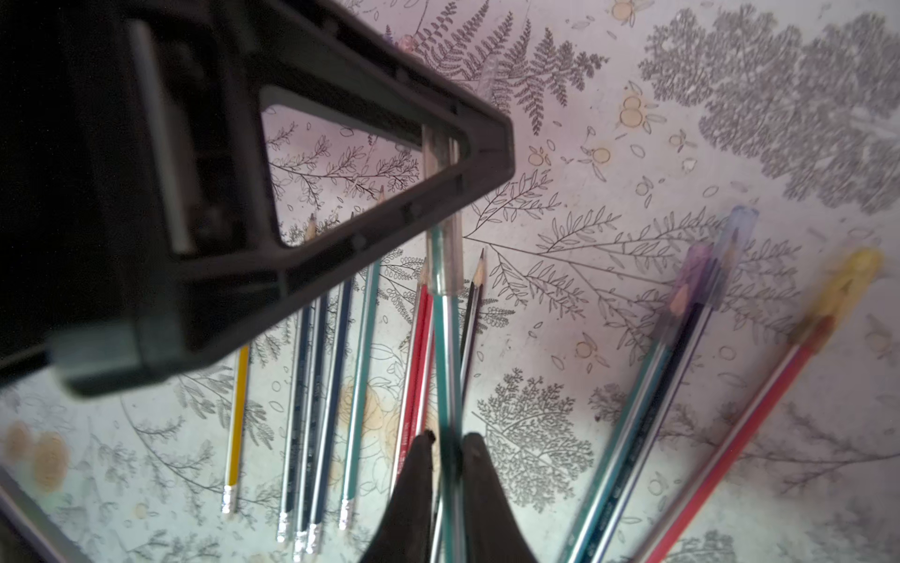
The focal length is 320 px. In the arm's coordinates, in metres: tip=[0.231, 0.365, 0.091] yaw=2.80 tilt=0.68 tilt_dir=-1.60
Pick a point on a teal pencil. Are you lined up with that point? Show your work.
Teal pencil: pixel (445, 350)
Spot straight below the gripper: (446, 457)
Gap right in the picture ~ 0.001 m
Gap up in the picture ~ 0.029 m
Picture right, in the arm's axes = (cos(yaw), sin(yaw)) = (cos(2.80), sin(2.80)) = (-0.942, 0.335)
Picture up, in the arm's axes = (-sin(yaw), cos(yaw)) = (-0.335, -0.942)
Move = gap right * picture right + gap up * picture up = 0.001 * (-0.942, 0.335) + 0.029 * (-0.335, -0.942) = (-0.011, -0.027) m
Target = tip + move = (0.231, 0.365) + (-0.011, -0.027) = (0.220, 0.338) m
Distance to move = sqrt((-0.011)**2 + (-0.027)**2) = 0.029 m
Lined up (within 0.02 m)? 0.029 >= 0.02, so no
